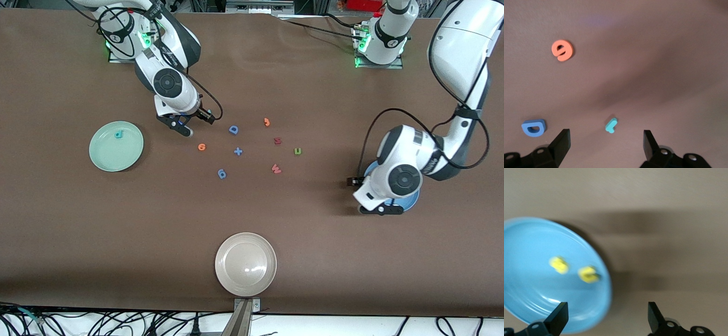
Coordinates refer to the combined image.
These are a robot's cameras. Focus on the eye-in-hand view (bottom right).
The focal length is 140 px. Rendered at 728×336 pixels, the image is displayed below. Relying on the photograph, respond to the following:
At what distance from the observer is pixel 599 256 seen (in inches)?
8.03

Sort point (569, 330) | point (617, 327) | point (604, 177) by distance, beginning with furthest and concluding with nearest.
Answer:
point (617, 327) > point (569, 330) > point (604, 177)

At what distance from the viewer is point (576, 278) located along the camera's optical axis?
0.707ft

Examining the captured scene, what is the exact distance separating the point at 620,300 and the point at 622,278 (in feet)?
0.140

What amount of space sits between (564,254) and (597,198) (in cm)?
9.5

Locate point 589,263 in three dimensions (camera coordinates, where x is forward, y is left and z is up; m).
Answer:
(0.199, 0.040, -0.015)

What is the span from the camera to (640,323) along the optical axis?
0.242 meters

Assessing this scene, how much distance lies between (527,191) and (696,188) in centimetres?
21.9

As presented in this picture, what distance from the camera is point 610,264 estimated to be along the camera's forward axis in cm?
20.7

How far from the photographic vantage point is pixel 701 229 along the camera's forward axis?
0.572ft

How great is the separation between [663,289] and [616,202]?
147 mm

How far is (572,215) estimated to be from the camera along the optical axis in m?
0.188

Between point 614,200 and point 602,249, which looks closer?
point 614,200

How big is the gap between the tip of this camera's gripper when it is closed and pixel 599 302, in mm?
52

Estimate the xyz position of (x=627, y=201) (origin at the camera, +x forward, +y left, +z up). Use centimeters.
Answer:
(17.4, -1.3, 6.6)

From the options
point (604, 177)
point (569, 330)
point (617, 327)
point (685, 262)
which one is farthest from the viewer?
point (617, 327)

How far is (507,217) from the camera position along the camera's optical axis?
0.661 feet

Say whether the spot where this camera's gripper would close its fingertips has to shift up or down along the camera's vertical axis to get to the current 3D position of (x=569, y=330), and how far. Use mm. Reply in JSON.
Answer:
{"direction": "down", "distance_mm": 70}

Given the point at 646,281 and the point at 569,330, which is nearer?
the point at 646,281

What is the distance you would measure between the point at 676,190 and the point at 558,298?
243 mm

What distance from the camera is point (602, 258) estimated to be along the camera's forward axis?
0.671ft

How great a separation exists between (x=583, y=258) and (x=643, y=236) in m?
0.092

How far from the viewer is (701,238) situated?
0.178 metres

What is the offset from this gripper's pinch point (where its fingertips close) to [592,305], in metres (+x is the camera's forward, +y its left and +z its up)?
(0.056, 0.029, -0.022)

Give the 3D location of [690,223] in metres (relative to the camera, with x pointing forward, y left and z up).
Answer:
(0.174, -0.095, 0.038)

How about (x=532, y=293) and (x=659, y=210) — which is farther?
(x=532, y=293)

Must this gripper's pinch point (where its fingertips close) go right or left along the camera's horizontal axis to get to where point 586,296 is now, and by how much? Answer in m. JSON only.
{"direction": "left", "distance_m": 0.040}
